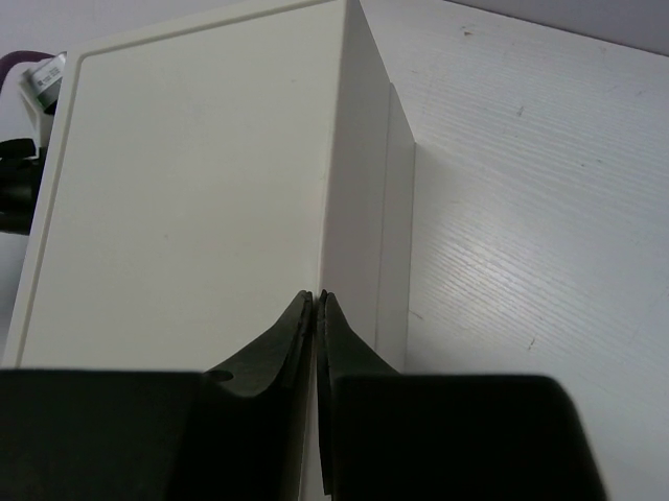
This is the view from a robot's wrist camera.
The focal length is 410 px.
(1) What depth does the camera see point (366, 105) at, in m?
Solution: 0.189 metres
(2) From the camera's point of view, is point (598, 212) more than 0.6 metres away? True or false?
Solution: false
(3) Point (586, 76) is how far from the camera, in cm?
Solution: 27.4 centimetres
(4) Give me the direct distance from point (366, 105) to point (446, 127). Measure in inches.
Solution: 5.3 inches
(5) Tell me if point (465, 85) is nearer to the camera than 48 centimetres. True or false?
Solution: true
